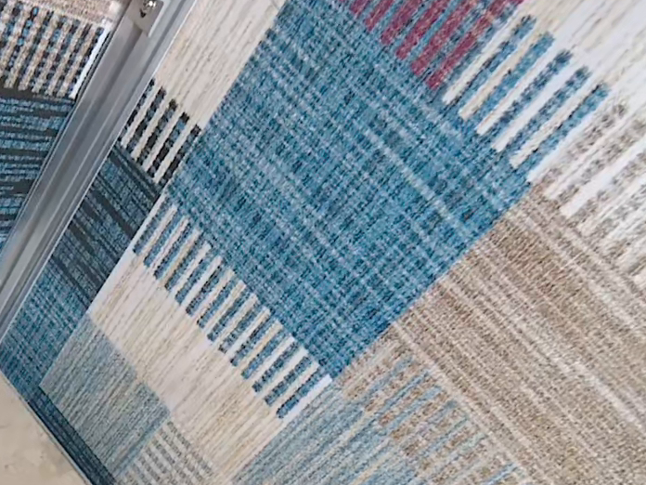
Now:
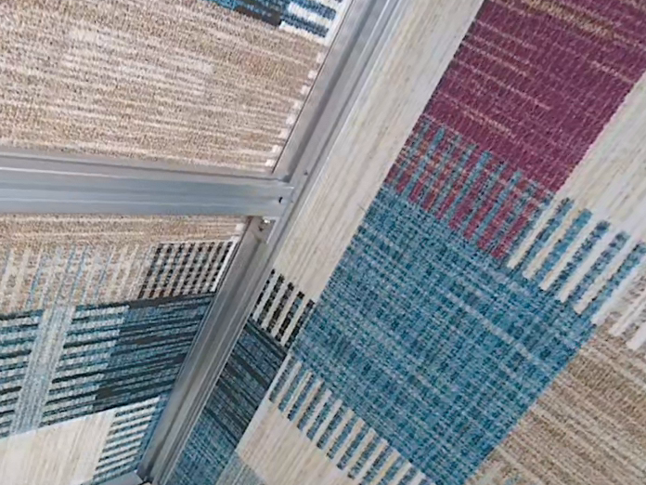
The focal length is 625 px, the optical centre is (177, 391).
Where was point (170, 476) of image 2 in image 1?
[3, 338]
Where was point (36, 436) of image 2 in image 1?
out of view
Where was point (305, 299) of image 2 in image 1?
[190, 124]
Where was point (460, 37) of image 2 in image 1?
out of view
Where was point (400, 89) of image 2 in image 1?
out of view
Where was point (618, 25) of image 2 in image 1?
out of view
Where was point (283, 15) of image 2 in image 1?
out of view
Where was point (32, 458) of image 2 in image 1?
out of view
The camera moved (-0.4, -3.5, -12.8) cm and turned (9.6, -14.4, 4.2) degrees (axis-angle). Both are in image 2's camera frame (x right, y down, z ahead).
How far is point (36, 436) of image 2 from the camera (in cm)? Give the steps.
Same point in image 1: out of view, so can't triangulate
Estimated depth ≈ 65.6 cm
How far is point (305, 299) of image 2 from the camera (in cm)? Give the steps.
Same point in image 1: (190, 124)
Lens distortion: small, but non-square pixels can throw off triangulation
Estimated depth ≈ 66.4 cm
